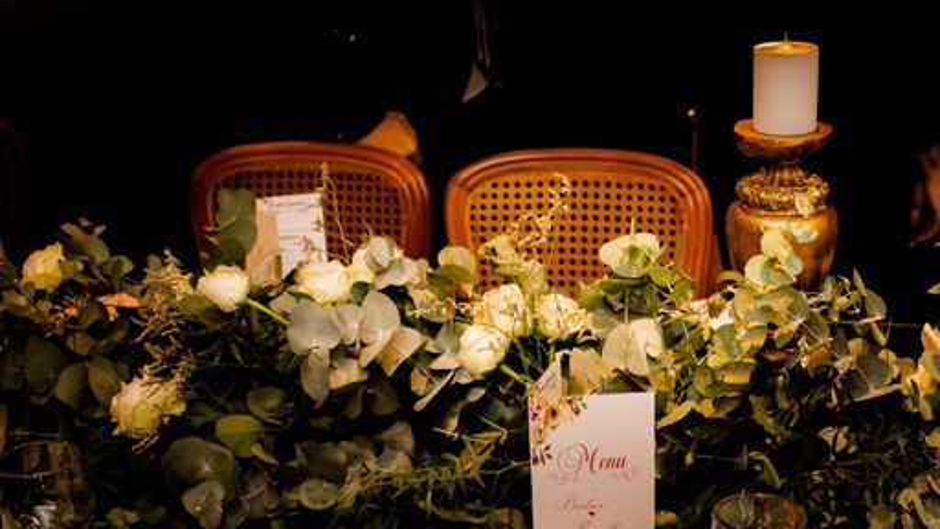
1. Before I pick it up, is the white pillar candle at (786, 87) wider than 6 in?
No.
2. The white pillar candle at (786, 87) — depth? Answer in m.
About 2.226 m.
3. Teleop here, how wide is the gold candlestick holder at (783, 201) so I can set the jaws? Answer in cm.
About 12.0 cm.
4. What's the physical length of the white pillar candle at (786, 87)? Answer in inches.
About 4.2 in.
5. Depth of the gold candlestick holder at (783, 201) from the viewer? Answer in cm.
About 226.5 cm.
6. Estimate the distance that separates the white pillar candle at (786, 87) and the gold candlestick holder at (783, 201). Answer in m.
About 0.133 m.
